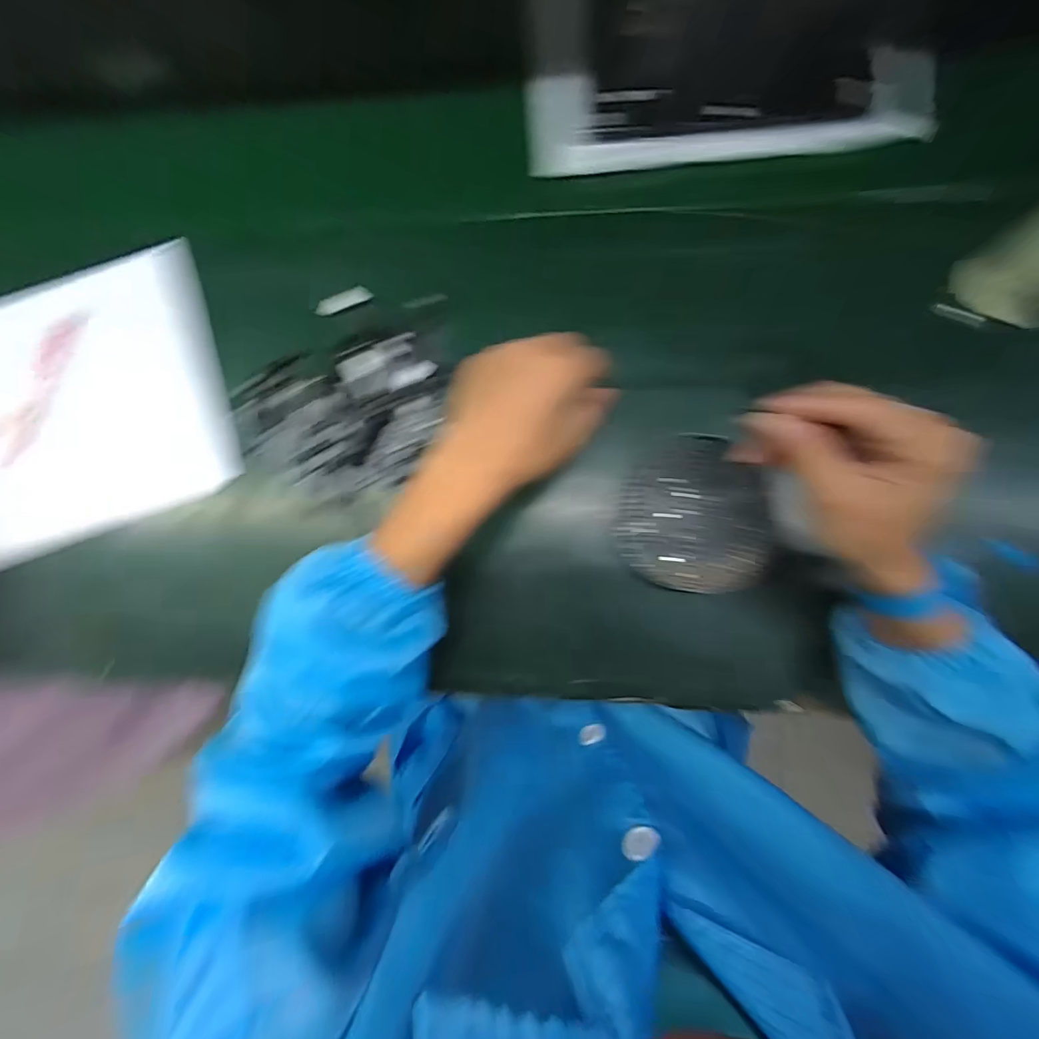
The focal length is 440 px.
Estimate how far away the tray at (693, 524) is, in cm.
33.2
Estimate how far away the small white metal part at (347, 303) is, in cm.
36.4
